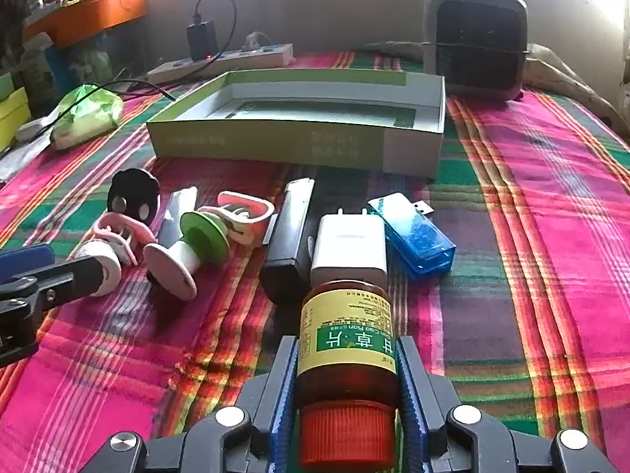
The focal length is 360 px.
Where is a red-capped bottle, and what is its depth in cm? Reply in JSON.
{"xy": [347, 396], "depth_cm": 9.0}
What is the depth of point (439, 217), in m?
0.205
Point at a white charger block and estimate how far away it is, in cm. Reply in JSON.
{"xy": [350, 242], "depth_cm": 16.1}
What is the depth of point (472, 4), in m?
0.293
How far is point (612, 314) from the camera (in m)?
0.144
